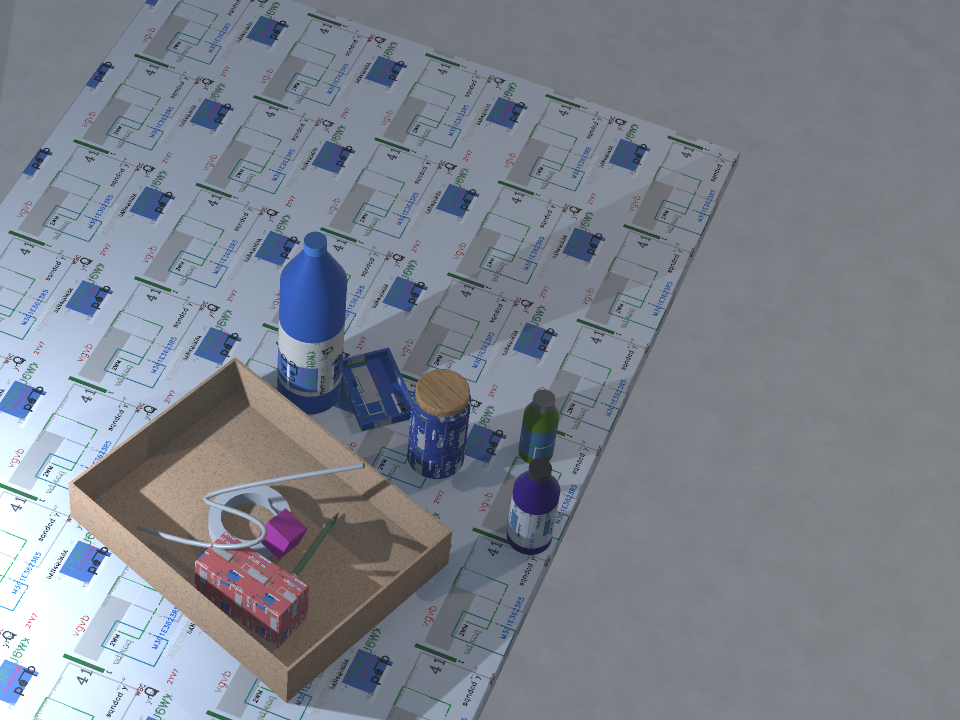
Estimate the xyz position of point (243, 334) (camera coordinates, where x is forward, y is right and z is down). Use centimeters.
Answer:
(356.7, -33.1, -3.6)

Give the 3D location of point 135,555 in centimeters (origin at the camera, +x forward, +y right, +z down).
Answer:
(327.4, -44.2, 25.1)

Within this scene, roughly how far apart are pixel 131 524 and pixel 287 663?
295 millimetres

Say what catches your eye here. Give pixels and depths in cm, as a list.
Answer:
- jar [439,424]: 333.6 cm
- pencil [314,546]: 334.0 cm

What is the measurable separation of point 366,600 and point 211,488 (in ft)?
1.01

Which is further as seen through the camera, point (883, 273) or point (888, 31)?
point (888, 31)

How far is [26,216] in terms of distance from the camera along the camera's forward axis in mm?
3671

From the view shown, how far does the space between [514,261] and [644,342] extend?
0.756 ft

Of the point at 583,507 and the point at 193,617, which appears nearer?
the point at 193,617

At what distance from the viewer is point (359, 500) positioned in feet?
11.16

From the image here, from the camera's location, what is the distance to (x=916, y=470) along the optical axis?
4.66 m

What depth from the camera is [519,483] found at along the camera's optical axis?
3297 mm

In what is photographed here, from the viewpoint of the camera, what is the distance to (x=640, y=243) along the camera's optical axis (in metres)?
3.73

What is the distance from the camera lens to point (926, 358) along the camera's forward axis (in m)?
4.82

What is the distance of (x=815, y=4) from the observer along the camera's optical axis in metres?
5.41

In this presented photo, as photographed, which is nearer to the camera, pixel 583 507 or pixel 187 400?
pixel 187 400

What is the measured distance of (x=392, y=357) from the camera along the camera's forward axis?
11.628 ft

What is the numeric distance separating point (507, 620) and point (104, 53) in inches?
87.71
